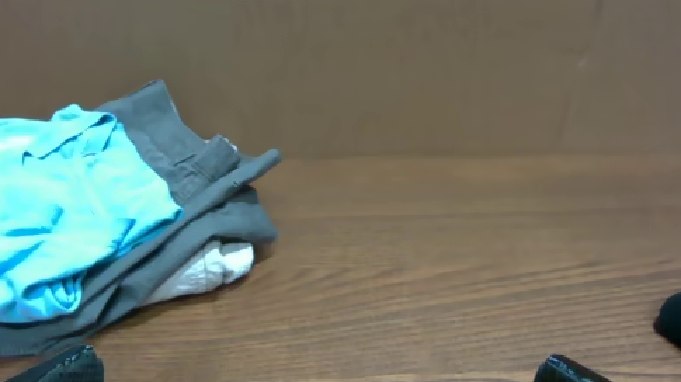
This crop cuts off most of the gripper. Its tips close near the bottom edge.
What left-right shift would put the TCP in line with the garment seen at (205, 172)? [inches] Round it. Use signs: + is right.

-4

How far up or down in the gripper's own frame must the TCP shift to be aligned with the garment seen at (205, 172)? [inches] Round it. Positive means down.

3

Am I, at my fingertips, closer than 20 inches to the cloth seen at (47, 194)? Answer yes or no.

Yes

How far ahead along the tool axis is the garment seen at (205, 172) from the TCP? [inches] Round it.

12

